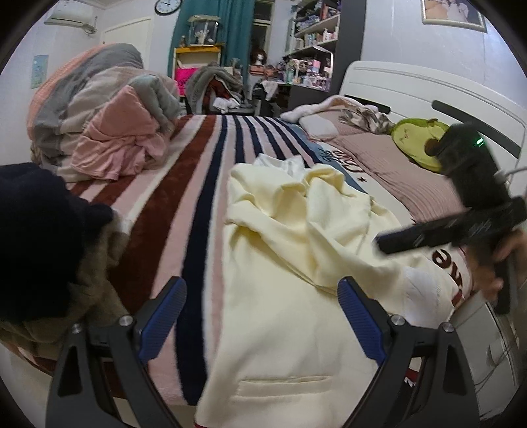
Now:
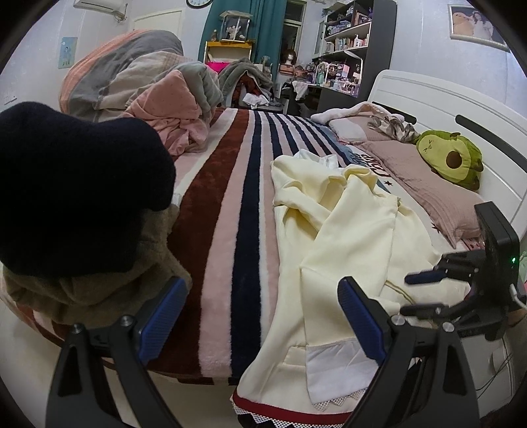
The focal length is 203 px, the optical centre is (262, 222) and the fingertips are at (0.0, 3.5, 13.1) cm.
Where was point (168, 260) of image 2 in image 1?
[107, 299]
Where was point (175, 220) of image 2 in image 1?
[124, 250]
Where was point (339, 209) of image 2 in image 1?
[299, 219]
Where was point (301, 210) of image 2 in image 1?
[251, 228]
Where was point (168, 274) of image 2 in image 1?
[107, 314]
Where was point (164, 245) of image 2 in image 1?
[100, 285]
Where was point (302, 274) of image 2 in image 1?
[251, 301]
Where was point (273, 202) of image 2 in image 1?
[224, 220]
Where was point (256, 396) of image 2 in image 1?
[214, 424]
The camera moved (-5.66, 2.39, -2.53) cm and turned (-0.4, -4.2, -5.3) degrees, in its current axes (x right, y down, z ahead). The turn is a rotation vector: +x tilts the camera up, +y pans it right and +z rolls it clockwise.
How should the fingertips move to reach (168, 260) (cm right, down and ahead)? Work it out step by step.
Same point in image 1: (107, 299)
Lens distortion: too large to triangulate
Depth ≈ 18.4 cm
Right of the camera ≈ -9.5 cm
Down from the camera ≈ 3.8 cm
Offset = (right, down, depth) - fingertips = (-9.5, 3.8, 18.4) - (0.0, 3.5, 13.1) = (-9.5, 0.3, 5.3) cm
Would the fingertips close on that exact spot? no
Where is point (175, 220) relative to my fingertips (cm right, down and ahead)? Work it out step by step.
Same point in image 1: (124, 250)
Lens distortion: too large to triangulate
Depth ≈ 28.8 cm
Right of the camera ≈ -13.4 cm
Down from the camera ≈ -0.3 cm
Offset = (right, down, depth) - fingertips = (-13.4, -0.3, 28.8) - (0.0, 3.5, 13.1) = (-13.4, -3.8, 15.7) cm
Would the fingertips close on that exact spot? no
